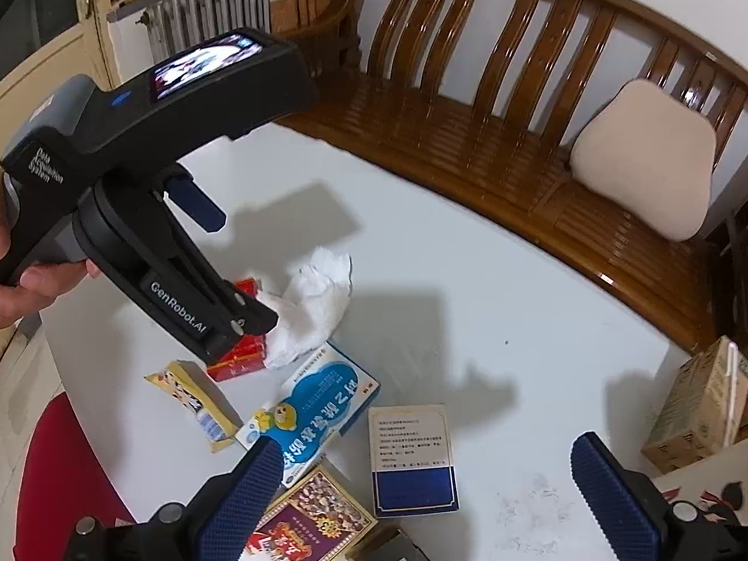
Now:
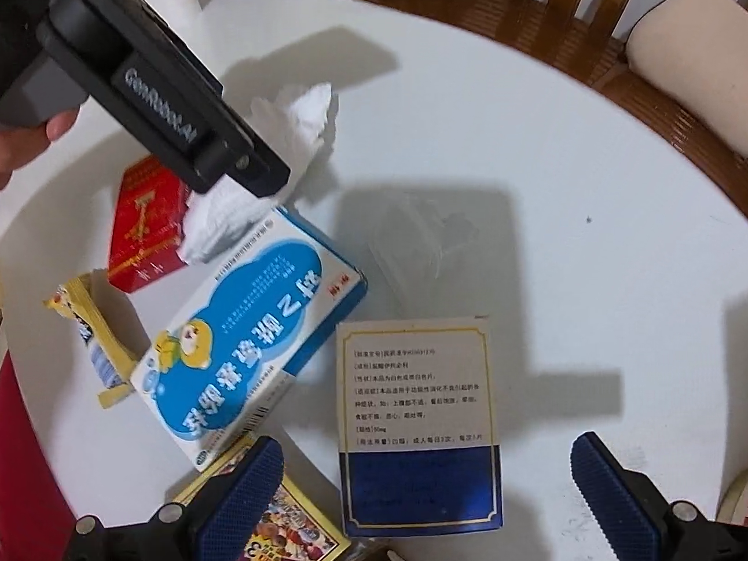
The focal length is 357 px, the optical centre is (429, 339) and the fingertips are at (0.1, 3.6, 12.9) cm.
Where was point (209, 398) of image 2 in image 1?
[296, 446]
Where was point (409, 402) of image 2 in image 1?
[407, 446]
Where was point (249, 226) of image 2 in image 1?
[311, 351]
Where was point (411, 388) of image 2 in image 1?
[407, 439]
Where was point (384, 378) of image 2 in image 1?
[394, 434]
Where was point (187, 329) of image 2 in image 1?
[278, 408]
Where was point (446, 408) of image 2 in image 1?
[425, 448]
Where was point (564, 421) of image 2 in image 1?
[492, 454]
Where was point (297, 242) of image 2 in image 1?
[342, 363]
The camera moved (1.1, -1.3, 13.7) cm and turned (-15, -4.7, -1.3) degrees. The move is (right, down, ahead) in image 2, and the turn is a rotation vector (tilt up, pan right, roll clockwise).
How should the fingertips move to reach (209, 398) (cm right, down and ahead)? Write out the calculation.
In image 1: (296, 446)
Lens distortion: too large to triangulate
Depth by eye ≈ 12.5 cm
Right of the camera ≈ -9.0 cm
Down from the camera ≈ 2.4 cm
From the fingertips = (right, down, depth) - fingertips = (-9.0, 2.4, 12.5) - (0.1, 3.6, 12.9) = (-9.1, -1.2, -0.4) cm
If I closed now, would that point be between the fingertips? no
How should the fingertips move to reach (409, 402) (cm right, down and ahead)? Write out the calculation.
In image 1: (407, 446)
Lens distortion: too large to triangulate
Depth by eye ≈ 13.0 cm
Right of the camera = (x - centre x) × depth / focal length = (409 - 429) × 13.0 / 357 = -0.7 cm
Down from the camera = (y - centre y) × depth / focal length = (402 - 339) × 13.0 / 357 = 2.3 cm
From the fingertips = (right, down, depth) - fingertips = (-0.7, 2.3, 13.0) - (0.1, 3.6, 12.9) = (-0.8, -1.3, 0.1) cm
If I closed now, would that point be between the fingertips? maybe
